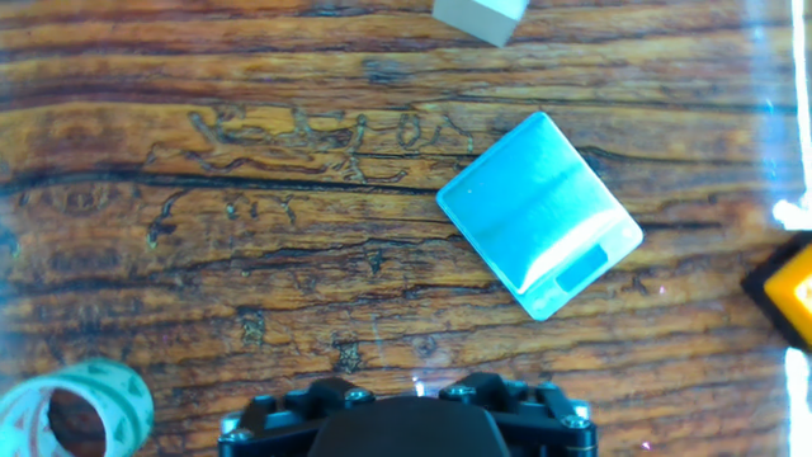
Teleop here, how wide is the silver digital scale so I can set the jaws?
~10.2 cm.
